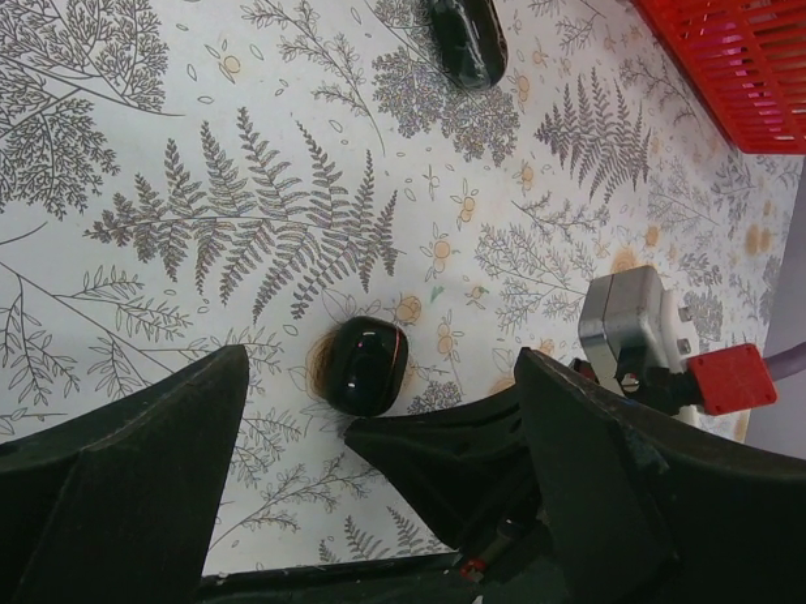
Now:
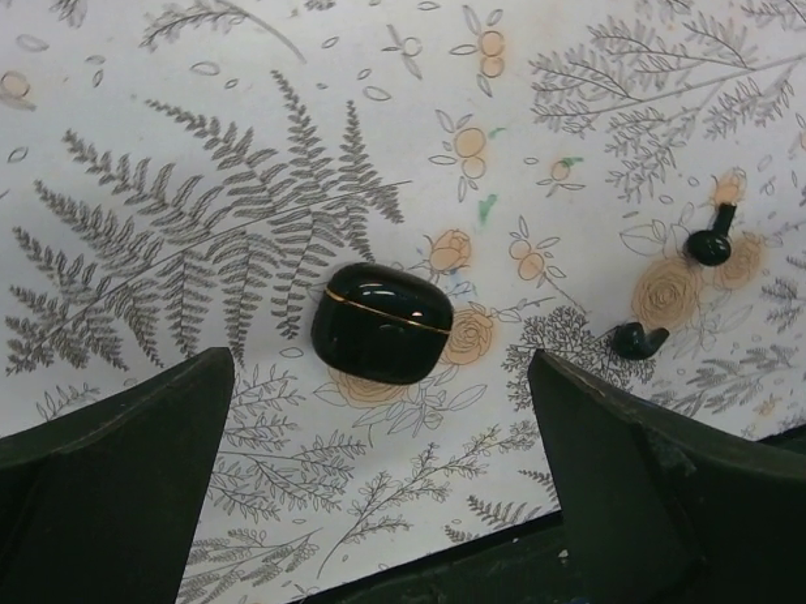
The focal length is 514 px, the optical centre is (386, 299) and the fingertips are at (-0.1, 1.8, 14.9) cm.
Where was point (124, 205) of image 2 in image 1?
[247, 168]
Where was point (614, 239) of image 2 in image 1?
[489, 351]
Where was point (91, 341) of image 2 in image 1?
[165, 245]
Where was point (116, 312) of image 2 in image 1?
[196, 234]
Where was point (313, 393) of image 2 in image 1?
[288, 369]
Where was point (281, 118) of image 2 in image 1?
[359, 176]
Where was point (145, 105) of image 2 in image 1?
[294, 122]
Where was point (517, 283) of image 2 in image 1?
[434, 352]
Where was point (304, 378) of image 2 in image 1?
[288, 354]
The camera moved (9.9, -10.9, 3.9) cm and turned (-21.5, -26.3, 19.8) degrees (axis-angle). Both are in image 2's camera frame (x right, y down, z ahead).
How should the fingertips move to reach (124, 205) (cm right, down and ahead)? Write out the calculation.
In image 1: (247, 168)
Lens distortion: small
With the camera's turn undone = (247, 168) rotated by (21.5, 26.3, -19.8) degrees = (404, -36)
Disparity in x = 404 - 124 = 280 px
Pixels from centre = 404 - 386 = 18 px
Depth = (focal length * move right - pixels from centre * move ahead) / disparity = (514 * 9.9 - 18 * 3.9) / 280 = (5088.6 - 70.2) / 280 = 5018.4 / 280 = 17.9 cm
Right of the camera = (x - centre x) * depth / focal length = (124 - 386) * 17.9 / 514 = -9.1 cm
Down from the camera = (y - centre y) * depth / focal length = (205 - 299) * 17.9 / 514 = -3.3 cm
From the fingertips = (right, down, depth) - fingertips = (-9.1, -3.3, 17.9) - (-0.1, 1.8, 14.9) = (-9.0, -5.1, 3.0) cm
Between the fingers? no
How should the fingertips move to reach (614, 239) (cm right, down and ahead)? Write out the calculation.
In image 1: (489, 351)
Lens distortion: small
With the camera's turn undone = (489, 351) rotated by (21.5, 26.3, -19.8) degrees = (772, 41)
Disparity in y = 41 - 239 = -198 px
Pixels from centre = 41 - 299 = -258 px
Depth = (focal length * move down - pixels from centre * move ahead) / disparity = (514 * (-10.9) - (-258) * 3.9) / (-198) = (-5602.6 - (-1006.2)) / (-198) = -4596.4 / (-198) = 23.2 cm
Right of the camera = (x - centre x) * depth / focal length = (614 - 386) * 23.2 / 514 = 10.3 cm
Down from the camera = (y - centre y) * depth / focal length = (239 - 299) * 23.2 / 514 = -2.7 cm
From the fingertips = (right, down, depth) - fingertips = (10.3, -2.7, 23.2) - (-0.1, 1.8, 14.9) = (10.4, -4.5, 8.3) cm
Between the fingers? no
